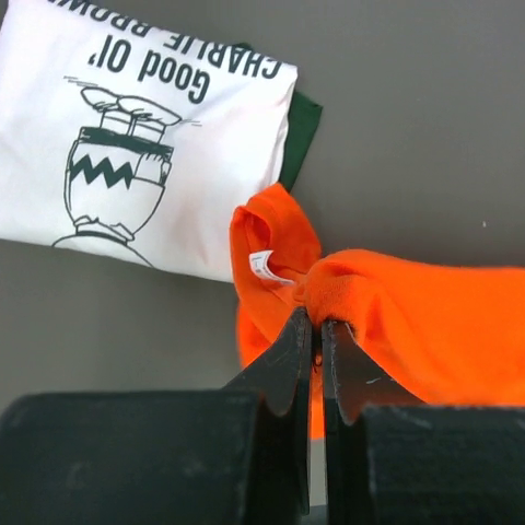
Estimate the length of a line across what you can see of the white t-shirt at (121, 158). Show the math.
Real span ~ 20.7 cm
Endpoints: (104, 254), (147, 25)
Apparent span = sqrt((147 - 104)**2 + (254 - 25)**2) = 233 px
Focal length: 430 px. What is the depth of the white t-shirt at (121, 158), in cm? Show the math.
Depth = focal length * real span / apparent span = 430 * 20.7 / 233 = 38.2 cm
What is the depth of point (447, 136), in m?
0.478
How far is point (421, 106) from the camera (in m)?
0.471
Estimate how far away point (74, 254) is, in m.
0.385
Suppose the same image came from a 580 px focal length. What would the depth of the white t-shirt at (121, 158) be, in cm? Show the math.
Depth = focal length * real span / apparent span = 580 * 20.7 / 233 = 51.5 cm
